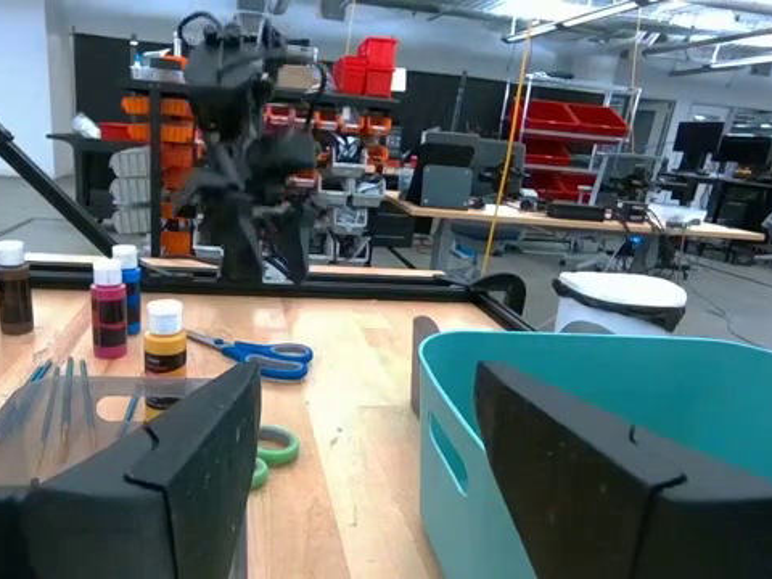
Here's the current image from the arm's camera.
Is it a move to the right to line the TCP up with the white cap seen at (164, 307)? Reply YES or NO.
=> NO.
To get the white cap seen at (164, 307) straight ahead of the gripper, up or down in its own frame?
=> Down.
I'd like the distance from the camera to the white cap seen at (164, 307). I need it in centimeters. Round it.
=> 43 cm.
